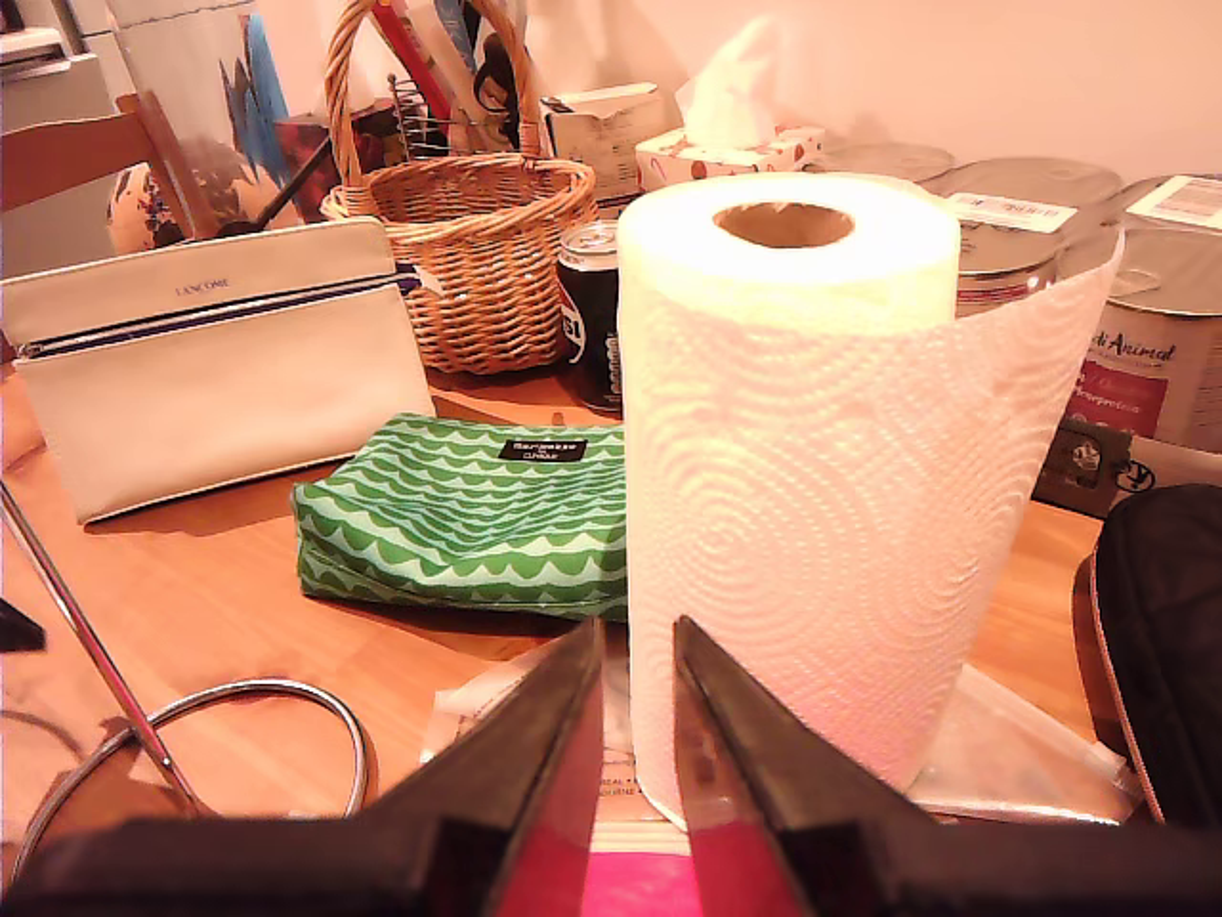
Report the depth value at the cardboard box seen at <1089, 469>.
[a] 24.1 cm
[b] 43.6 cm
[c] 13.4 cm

b

